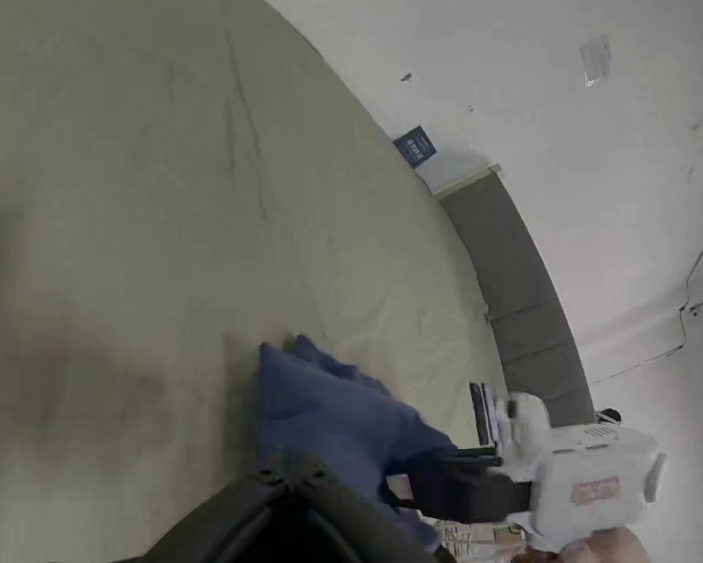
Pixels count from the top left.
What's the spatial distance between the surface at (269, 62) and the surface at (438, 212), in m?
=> 0.969 m
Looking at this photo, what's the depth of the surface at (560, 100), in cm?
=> 124.7 cm
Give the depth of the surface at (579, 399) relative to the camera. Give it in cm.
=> 96.7 cm
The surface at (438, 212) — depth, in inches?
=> 52.6 in
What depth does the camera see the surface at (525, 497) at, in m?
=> 0.204 m
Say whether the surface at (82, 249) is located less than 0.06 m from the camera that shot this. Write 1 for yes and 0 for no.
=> 0
